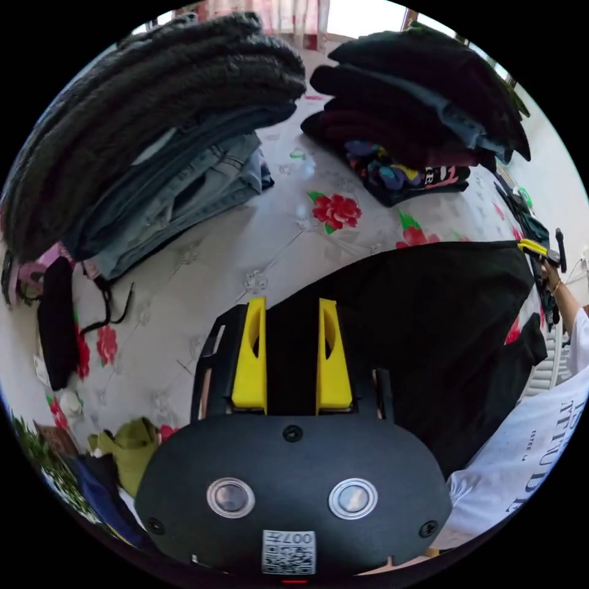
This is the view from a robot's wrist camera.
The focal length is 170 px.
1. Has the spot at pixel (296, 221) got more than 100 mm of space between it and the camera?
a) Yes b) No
a)
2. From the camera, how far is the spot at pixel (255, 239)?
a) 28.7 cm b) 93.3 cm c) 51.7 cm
a)
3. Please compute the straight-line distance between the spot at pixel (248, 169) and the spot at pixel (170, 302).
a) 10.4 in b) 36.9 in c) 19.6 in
a)
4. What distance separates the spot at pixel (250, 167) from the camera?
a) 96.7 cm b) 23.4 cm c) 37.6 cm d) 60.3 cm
b)
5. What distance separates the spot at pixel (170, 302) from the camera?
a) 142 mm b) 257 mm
b)
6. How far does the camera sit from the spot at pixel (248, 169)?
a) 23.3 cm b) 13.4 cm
a)
